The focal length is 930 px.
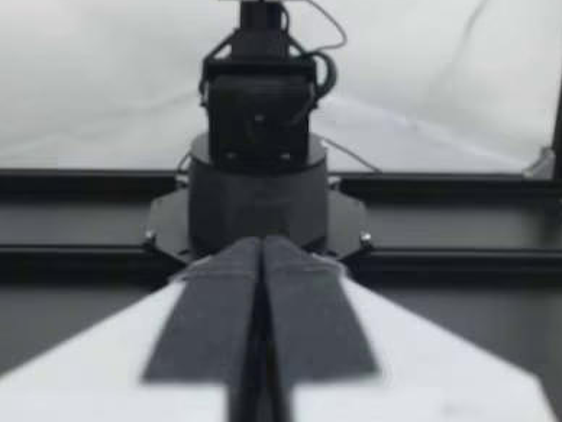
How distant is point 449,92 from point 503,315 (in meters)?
0.326

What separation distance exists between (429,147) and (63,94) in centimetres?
39.1

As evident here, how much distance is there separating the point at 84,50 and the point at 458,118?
1.298 ft

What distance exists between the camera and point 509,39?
3.125 ft

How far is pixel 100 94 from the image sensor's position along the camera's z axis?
38.20 inches

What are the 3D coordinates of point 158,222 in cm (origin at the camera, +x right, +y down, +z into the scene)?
(-10.7, 1.0, 80.9)

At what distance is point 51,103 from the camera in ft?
3.177

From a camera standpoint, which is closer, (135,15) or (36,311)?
(36,311)

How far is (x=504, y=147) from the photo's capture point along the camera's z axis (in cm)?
98.6

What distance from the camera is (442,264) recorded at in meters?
0.781

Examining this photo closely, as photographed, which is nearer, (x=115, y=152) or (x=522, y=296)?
(x=522, y=296)

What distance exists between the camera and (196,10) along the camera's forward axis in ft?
3.081

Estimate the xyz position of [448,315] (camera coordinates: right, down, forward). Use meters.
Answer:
(0.130, 0.081, 0.720)

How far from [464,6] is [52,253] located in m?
0.478

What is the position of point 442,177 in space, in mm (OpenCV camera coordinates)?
(161, -33, 927)

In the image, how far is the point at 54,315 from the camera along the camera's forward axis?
2.324ft

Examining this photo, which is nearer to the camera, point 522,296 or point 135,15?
point 522,296

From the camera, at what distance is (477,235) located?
85.0cm

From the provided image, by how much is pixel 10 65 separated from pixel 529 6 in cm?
53.1

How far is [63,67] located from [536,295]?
52.4 centimetres

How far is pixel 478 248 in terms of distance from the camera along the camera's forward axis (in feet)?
2.598
